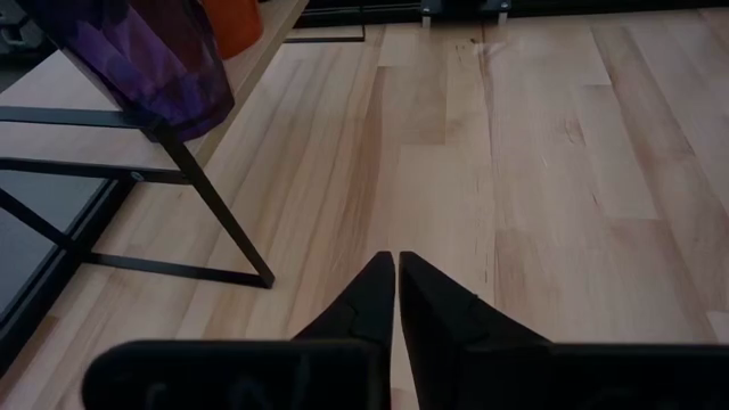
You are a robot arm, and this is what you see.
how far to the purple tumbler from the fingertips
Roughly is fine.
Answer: I estimate 17 centimeters.
